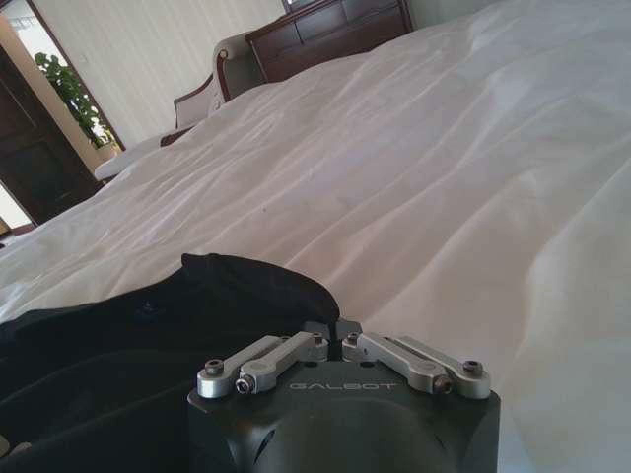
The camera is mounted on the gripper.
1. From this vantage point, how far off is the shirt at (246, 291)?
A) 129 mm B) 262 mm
B)
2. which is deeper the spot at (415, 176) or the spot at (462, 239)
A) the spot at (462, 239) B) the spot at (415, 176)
B)
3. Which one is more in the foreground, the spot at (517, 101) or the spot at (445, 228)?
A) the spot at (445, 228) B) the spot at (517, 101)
A)
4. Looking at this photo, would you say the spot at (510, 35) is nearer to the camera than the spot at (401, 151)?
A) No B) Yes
A)
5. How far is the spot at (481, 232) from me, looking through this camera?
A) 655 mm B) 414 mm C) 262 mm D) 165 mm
C)
